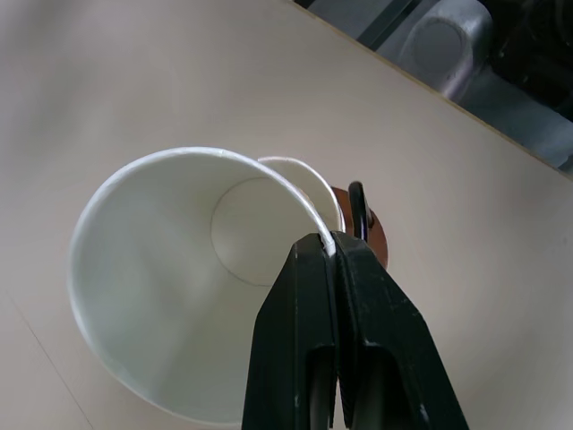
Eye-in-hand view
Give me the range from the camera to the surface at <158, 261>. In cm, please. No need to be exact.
13

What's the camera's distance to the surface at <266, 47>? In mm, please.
321

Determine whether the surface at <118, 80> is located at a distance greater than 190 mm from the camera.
yes

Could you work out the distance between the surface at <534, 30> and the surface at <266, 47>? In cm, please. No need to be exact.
25

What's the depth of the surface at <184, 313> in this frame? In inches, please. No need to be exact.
5

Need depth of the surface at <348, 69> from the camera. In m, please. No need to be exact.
0.30

